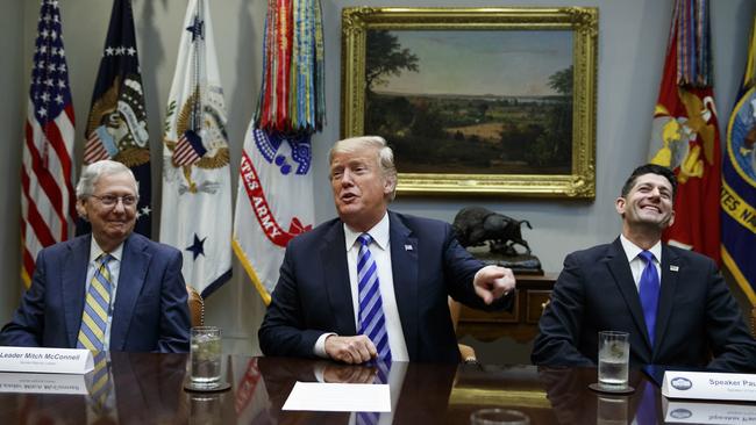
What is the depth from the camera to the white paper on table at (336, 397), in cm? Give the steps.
Edges: (287, 396), (391, 400)
Real size across the view: about 23.0 cm
Apparent size = sqrt((391 - 287)^2 + (400 - 396)^2) = 104 px
Focal length: about 770 px
Distance from the camera = focal length * real size / apparent size = 770 * 23.0 / 104 = 170.3 cm
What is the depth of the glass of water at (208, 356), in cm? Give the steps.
Edges: (207, 326), (205, 386)
Real size across the view: about 14.3 cm
Apparent size = sqrt((207 - 205)^2 + (386 - 326)^2) = 60 px
Distance from the camera = focal length * real size / apparent size = 770 * 14.3 / 60 = 183.5 cm
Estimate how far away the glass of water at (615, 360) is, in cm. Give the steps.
Edges: (614, 330), (612, 389)
Real size across the view: about 13.9 cm
Apparent size = sqrt((614 - 612)^2 + (389 - 330)^2) = 59 px
Distance from the camera = focal length * real size / apparent size = 770 * 13.9 / 59 = 181.4 cm
